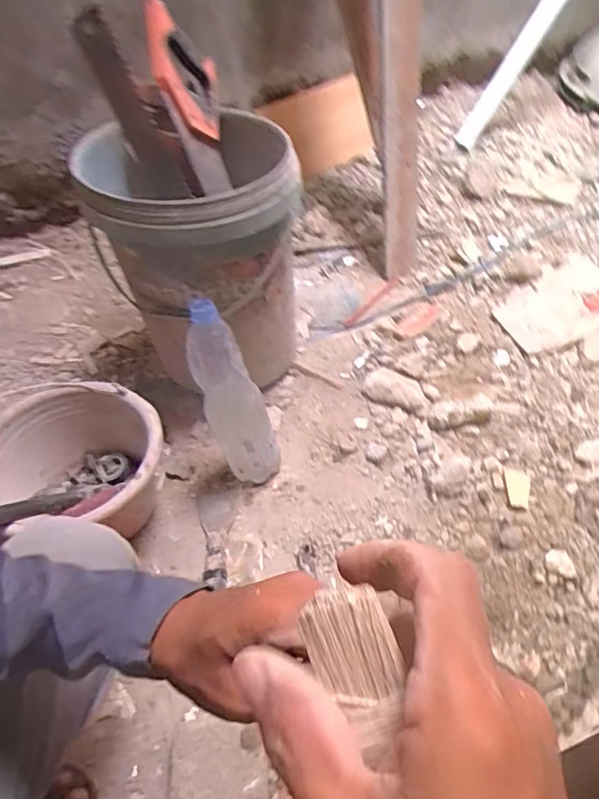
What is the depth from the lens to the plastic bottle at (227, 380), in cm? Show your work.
Opposite edges: (191, 300), (264, 483)
Real size parallel to the image plane: about 28.4 cm
Size in the image = sqrt((264 - 191)^2 + (483 - 300)^2) = 197 px
Focal length: about 540 px
Distance from the camera = focal length * real size / size in the image = 540 * 28.4 / 197 = 77.8 cm
